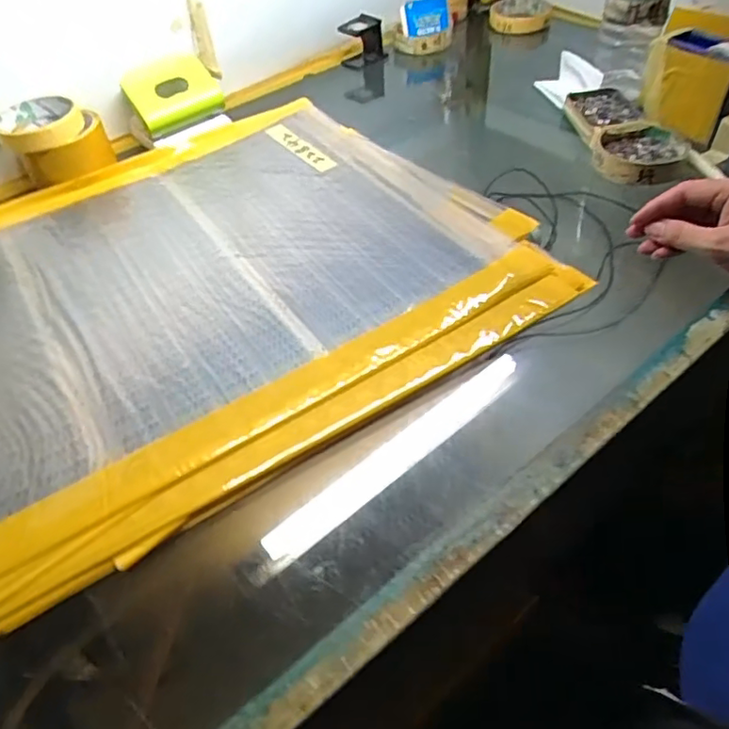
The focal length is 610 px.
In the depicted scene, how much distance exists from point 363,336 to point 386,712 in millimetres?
274

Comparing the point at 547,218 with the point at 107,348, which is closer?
the point at 107,348

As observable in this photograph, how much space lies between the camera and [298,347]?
454mm

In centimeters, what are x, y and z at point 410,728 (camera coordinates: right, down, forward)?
(3.3, 26.2, 43.7)

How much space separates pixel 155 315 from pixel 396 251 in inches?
8.16

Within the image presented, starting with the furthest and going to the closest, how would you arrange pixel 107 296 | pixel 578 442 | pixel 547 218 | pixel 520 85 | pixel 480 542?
1. pixel 520 85
2. pixel 547 218
3. pixel 107 296
4. pixel 578 442
5. pixel 480 542

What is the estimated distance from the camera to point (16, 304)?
0.524 m

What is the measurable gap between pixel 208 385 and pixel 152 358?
0.056 meters

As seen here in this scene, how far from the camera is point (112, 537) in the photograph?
1.181 ft

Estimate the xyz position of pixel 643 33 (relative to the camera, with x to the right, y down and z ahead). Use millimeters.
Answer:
(292, -346, 635)

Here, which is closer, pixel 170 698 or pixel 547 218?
pixel 170 698

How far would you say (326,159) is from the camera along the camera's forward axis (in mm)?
632

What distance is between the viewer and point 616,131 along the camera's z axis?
24.22 inches

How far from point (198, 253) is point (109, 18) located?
0.701 m

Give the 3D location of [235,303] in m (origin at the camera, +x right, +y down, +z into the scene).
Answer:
(-0.105, -0.050, 0.496)

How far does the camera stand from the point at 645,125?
0.616m

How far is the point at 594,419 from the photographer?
0.405 metres

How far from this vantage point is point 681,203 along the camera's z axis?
1.579 feet

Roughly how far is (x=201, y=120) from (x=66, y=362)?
38.0 cm

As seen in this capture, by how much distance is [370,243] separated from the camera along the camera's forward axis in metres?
0.530

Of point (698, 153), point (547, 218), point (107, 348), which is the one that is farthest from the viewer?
point (547, 218)

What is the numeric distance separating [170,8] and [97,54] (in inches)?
8.24

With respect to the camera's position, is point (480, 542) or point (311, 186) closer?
point (480, 542)
